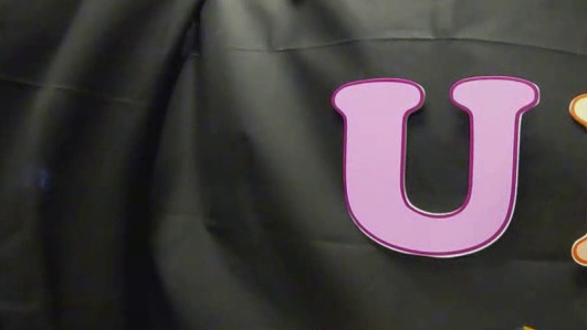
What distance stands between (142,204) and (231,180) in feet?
0.727

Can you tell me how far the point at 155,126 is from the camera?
70.5 cm

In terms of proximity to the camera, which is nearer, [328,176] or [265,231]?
[328,176]

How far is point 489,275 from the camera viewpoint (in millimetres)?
421

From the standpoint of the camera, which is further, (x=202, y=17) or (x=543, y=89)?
(x=202, y=17)

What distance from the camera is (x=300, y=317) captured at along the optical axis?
23.52 inches

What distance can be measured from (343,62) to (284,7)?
8.25 inches

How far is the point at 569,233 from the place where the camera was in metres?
0.358

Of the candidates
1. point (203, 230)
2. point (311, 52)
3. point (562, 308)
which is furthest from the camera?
point (203, 230)

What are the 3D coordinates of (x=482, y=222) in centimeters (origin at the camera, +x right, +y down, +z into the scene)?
(25.4, 9.0, 42.4)

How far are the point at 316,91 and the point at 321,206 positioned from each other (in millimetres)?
214

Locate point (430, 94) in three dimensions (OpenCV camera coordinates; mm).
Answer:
(195, -121, 481)

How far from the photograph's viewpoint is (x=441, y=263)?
1.505 ft

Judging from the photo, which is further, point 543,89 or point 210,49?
point 210,49

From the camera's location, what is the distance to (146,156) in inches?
27.30

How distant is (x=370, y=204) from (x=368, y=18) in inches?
14.04

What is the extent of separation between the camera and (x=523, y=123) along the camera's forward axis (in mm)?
405

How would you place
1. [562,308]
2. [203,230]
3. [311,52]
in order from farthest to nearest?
1. [203,230]
2. [311,52]
3. [562,308]

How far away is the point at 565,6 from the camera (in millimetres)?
394

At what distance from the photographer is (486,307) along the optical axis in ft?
1.394

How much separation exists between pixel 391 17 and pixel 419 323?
58.1 cm

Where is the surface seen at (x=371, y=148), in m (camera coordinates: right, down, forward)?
(0.116, -0.028, 0.517)

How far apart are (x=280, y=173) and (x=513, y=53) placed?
0.430 metres
